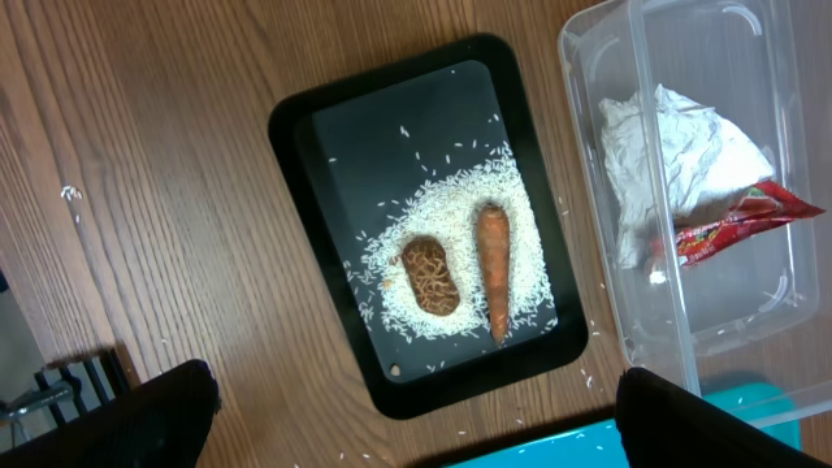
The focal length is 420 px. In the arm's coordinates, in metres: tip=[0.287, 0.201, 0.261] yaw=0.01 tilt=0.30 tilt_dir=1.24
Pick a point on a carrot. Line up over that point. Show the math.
Carrot: pixel (492, 222)
Where the gripper would land: (384, 220)
Offset right in the picture: about 0.084 m
Offset up in the picture: about 0.001 m
Picture right, in the arm's axes = (cos(yaw), sin(yaw)) = (cos(0.01), sin(0.01)) = (1.000, 0.010)
Picture up, in the arm's axes = (-sin(yaw), cos(yaw)) = (-0.010, 1.000)
Move = offset right * picture right + offset up * picture up = 0.084 * (1.000, 0.010) + 0.001 * (-0.010, 1.000) = (0.084, 0.002) m
Target = tip + move = (0.287, 0.201) + (0.084, 0.002) = (0.371, 0.203) m
Distance to move = sqrt(0.084^2 + 0.002^2) = 0.084 m
Lined up before moving (within 0.02 m)? 0.084 >= 0.02, so no
